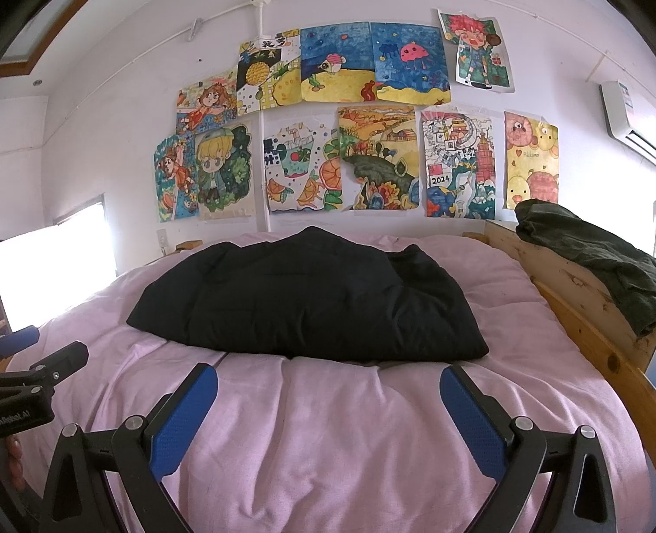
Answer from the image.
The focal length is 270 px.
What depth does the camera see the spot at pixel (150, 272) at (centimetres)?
52.5 cm

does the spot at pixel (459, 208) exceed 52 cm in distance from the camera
Yes

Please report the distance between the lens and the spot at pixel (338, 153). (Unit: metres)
0.833 m

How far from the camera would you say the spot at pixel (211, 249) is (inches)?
19.8 in

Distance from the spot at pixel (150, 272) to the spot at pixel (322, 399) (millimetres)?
523 mm

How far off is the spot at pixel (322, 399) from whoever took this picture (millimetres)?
225 mm

